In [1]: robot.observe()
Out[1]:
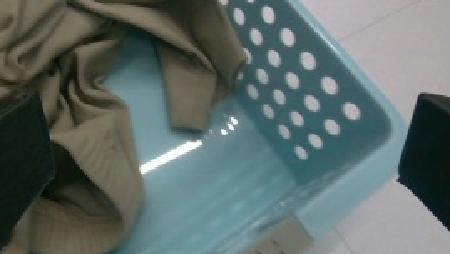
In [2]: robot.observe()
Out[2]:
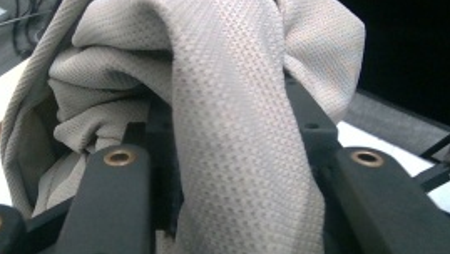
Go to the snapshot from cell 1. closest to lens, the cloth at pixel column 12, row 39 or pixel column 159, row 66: The cloth at pixel column 12, row 39.
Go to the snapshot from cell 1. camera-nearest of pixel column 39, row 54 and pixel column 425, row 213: Pixel column 39, row 54.
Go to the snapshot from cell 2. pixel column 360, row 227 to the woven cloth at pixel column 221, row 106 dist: 0.03 metres.
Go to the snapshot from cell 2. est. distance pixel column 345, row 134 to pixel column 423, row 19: 0.75 metres.
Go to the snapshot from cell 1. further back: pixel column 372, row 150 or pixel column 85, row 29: Pixel column 85, row 29.
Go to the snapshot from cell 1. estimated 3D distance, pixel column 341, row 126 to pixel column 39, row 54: 0.14 metres.
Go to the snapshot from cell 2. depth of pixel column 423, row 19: 1.05 metres.
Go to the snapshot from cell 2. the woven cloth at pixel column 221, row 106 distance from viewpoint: 0.07 metres.
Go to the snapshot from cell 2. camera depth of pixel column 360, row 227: 0.07 metres.
